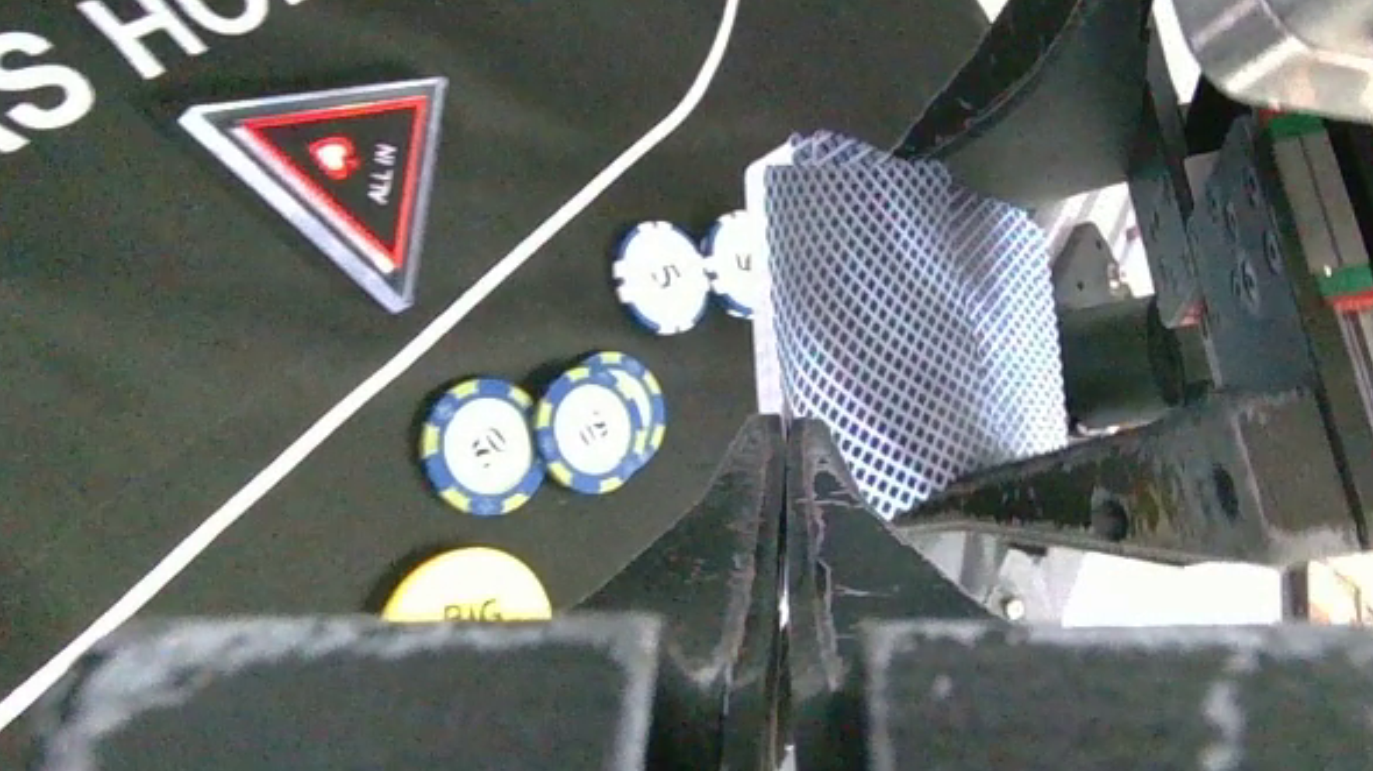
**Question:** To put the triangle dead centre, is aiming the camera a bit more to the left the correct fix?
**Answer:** yes

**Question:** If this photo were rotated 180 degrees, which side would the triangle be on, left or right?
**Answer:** right

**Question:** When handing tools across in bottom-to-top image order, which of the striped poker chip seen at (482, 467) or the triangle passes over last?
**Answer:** the triangle

